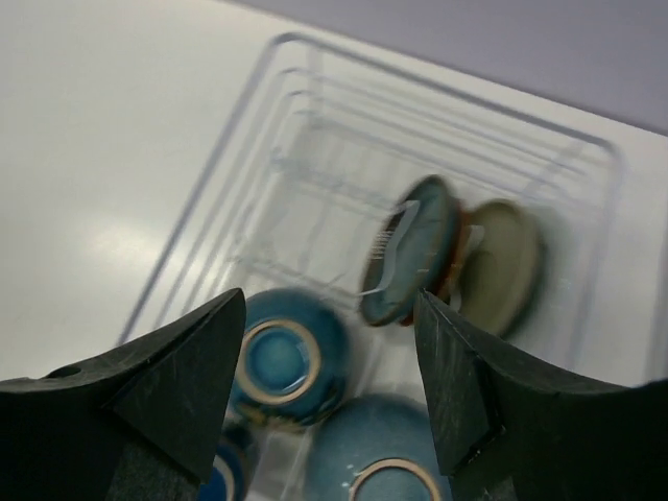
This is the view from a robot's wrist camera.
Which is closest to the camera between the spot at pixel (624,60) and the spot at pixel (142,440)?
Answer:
spot at pixel (142,440)
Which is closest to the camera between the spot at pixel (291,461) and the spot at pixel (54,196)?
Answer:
spot at pixel (291,461)
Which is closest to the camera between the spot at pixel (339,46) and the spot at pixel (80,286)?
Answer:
spot at pixel (80,286)
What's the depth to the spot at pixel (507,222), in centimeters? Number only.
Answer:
33.4
